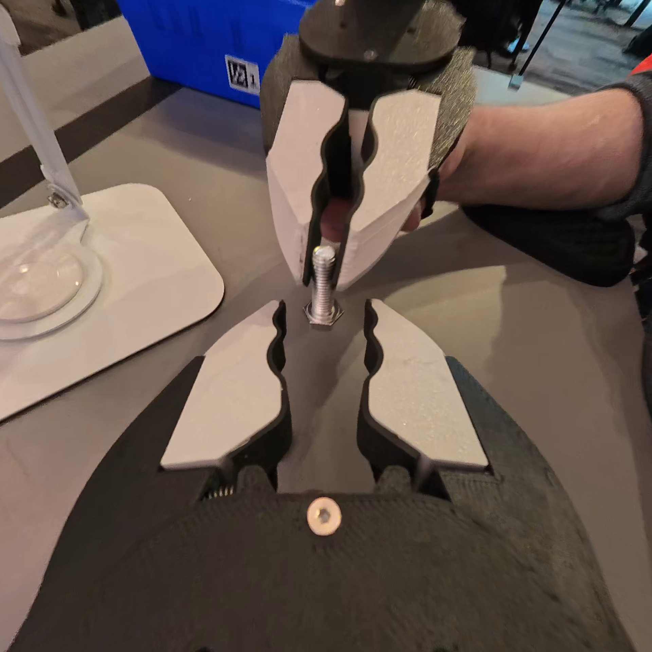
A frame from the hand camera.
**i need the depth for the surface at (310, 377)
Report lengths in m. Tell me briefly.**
Somewhere near 0.198 meters.

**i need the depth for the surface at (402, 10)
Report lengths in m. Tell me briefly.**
Somewhere near 0.127 meters.

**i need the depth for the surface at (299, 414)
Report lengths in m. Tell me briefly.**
Somewhere near 0.185 meters.

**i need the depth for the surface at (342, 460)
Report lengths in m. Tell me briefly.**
Somewhere near 0.175 meters.

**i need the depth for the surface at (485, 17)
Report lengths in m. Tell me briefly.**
Somewhere near 1.304 meters.

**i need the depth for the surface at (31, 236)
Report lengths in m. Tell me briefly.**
Somewhere near 0.213 meters.

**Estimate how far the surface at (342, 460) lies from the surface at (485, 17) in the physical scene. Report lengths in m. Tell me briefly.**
Just about 2.066 meters.

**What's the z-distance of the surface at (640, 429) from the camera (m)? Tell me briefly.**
Approximately 0.210 meters.

